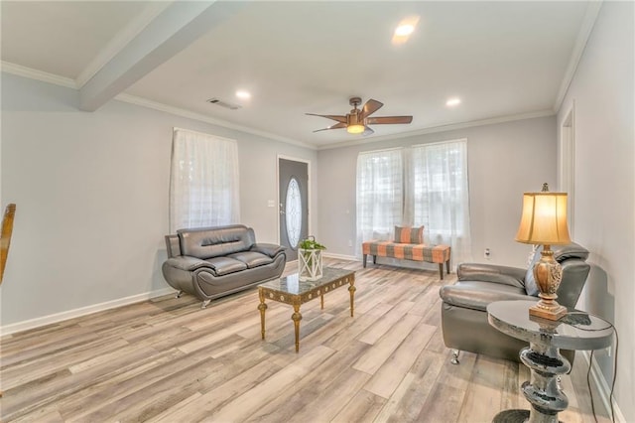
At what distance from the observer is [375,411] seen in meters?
1.77

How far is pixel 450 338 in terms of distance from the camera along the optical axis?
7.61ft

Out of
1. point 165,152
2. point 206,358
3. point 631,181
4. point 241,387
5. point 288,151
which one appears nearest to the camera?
point 631,181

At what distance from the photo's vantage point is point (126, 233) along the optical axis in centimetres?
376

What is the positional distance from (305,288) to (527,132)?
4.45m

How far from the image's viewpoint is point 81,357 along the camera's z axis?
2.42m

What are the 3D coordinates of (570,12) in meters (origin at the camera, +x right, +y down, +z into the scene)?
(1.89, -1.49, 2.18)

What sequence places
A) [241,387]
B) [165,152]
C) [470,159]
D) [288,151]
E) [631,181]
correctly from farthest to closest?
1. [288,151]
2. [470,159]
3. [165,152]
4. [241,387]
5. [631,181]

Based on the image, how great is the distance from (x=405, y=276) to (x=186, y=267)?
3488 mm

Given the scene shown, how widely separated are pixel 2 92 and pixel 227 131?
8.73ft

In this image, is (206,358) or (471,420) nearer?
(471,420)

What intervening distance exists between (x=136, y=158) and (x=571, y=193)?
546 centimetres

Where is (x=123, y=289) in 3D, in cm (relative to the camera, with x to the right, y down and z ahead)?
(-247, 99, 371)

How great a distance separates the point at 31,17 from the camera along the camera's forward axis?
2.24 metres

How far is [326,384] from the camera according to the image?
204cm

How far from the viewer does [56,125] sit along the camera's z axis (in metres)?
3.20

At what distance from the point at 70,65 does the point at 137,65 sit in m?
1.19

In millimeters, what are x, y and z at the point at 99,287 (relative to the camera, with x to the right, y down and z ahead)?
(-2632, 917, 3521)

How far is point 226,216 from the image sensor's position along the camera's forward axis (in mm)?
4895

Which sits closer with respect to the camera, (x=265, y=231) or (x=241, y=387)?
(x=241, y=387)

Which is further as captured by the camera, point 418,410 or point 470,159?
point 470,159

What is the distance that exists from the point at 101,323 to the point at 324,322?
7.91 feet

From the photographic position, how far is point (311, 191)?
6840 mm
